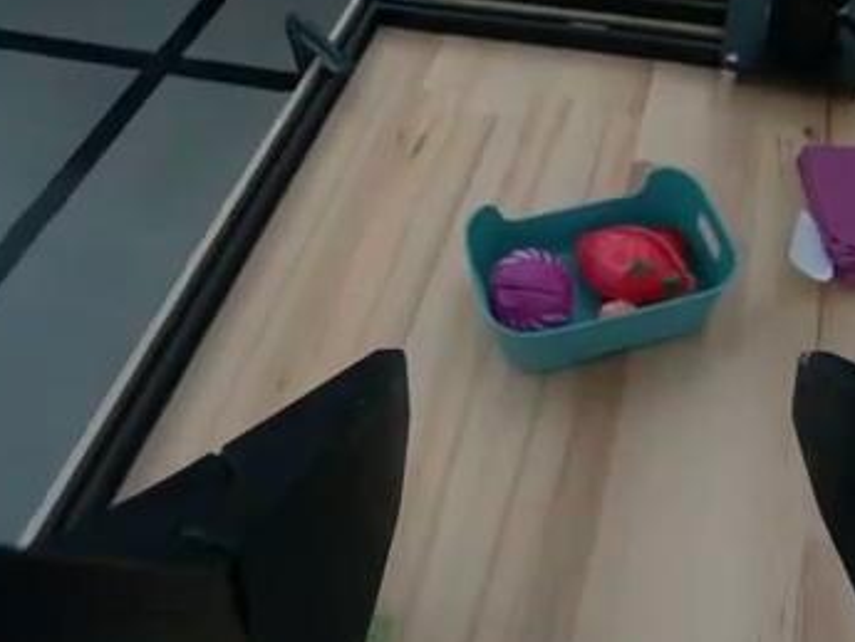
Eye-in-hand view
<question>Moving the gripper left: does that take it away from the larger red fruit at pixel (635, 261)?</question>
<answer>Yes.</answer>
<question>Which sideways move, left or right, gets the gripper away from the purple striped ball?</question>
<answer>right</answer>
